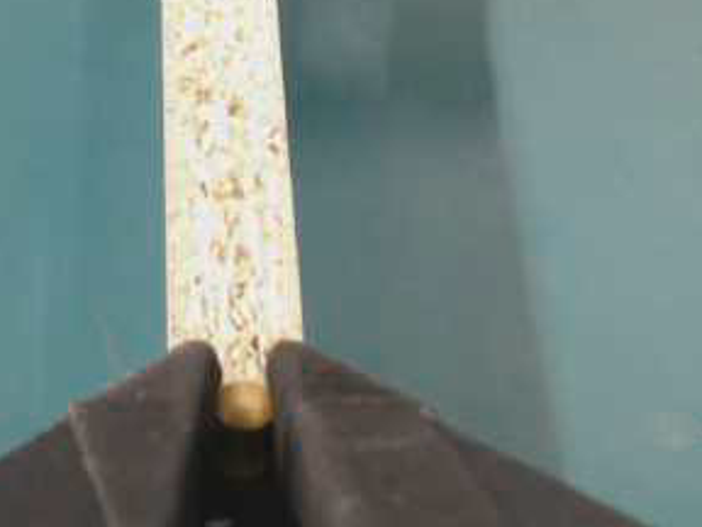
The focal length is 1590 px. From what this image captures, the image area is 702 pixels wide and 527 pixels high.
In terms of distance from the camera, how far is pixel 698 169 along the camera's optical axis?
20.7 centimetres

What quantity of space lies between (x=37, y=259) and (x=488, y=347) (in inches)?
2.24

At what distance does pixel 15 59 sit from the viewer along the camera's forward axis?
21.5 cm

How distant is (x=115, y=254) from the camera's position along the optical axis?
19.6cm

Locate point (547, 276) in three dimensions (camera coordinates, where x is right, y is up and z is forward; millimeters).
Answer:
(24, -2, 199)

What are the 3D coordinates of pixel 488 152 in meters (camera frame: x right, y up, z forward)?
(0.018, 0.014, 0.208)

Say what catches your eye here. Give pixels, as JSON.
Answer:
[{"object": "tiny whitish rod", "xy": [247, 403]}]

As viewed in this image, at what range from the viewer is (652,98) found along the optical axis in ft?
0.701

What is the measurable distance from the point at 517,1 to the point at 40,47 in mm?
66

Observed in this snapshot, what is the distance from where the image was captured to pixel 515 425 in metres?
0.186

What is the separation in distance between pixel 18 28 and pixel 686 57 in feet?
0.295

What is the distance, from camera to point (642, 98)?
0.214 metres

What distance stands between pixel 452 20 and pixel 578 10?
0.017 metres

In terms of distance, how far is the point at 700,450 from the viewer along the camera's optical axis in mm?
184

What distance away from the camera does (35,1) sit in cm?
21.9
